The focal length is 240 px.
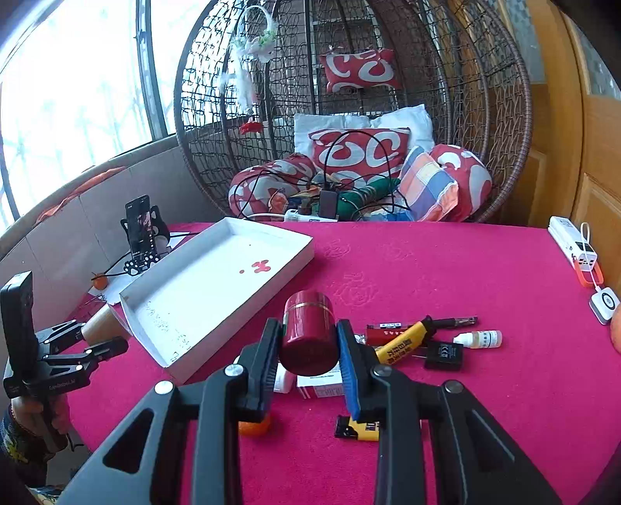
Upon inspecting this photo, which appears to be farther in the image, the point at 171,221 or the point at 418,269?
the point at 171,221

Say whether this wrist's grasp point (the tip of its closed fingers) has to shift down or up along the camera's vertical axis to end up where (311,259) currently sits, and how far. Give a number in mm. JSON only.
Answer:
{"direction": "up", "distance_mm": 41}

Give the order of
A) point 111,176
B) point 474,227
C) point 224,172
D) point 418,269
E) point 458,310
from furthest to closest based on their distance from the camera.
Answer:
point 224,172 > point 111,176 > point 474,227 > point 418,269 > point 458,310

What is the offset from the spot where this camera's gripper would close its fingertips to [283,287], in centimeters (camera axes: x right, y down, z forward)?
(-3.9, 0.2, 24.0)

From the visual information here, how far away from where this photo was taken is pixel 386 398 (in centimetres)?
6.2

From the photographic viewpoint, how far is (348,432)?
17.2cm

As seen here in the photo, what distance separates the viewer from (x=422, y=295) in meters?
0.302

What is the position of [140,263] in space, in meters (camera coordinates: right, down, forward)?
(-0.383, 0.004, 0.449)

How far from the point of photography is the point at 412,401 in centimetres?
5.7

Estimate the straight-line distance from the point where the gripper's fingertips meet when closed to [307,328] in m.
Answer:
0.027

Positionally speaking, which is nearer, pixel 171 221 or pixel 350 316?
pixel 350 316

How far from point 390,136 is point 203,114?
0.663 m

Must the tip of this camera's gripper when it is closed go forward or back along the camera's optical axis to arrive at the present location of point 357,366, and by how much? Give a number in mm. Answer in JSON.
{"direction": "back", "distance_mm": 52}

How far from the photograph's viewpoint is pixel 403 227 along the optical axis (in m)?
0.446

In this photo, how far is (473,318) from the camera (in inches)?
9.42

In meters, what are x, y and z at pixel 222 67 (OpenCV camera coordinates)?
(-0.301, -0.685, 0.592)

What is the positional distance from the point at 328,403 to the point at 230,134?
84.9cm

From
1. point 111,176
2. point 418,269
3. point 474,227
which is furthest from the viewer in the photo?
point 111,176

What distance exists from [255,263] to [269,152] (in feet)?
2.053

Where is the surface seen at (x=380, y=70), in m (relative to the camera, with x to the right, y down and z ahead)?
(0.281, -0.744, 0.673)

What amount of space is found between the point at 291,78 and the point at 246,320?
39.01 inches

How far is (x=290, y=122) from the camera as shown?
0.902 meters

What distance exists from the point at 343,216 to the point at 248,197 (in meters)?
0.246

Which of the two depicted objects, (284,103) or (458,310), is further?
(284,103)

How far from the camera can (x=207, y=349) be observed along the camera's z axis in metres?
0.267

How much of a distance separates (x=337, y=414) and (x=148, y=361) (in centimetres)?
27.5

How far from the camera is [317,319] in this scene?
0.360 ft
